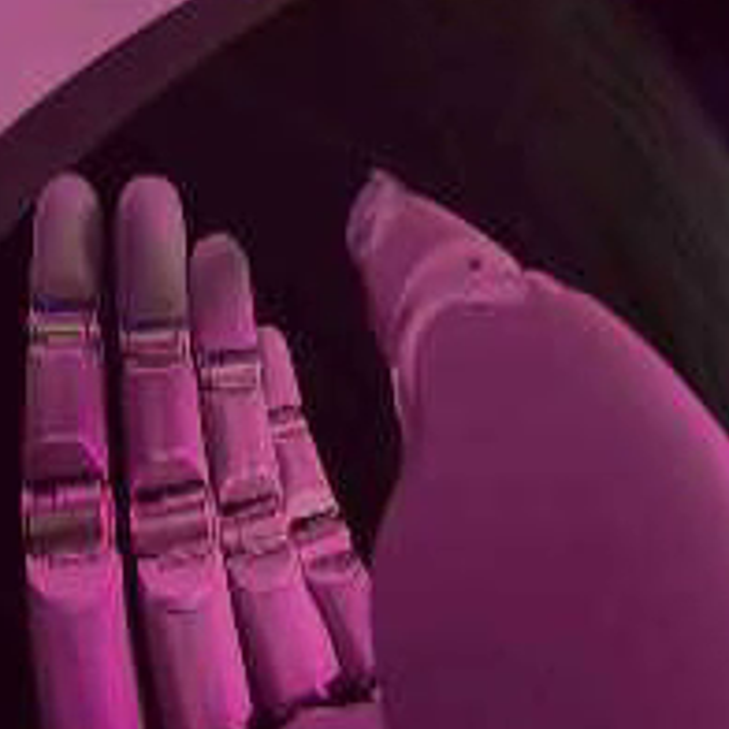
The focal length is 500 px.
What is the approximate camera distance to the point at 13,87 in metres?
0.181

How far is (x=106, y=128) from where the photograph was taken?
0.293m

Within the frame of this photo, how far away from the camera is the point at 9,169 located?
0.730ft

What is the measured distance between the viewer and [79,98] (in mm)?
256

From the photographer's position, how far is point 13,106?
18.8 cm
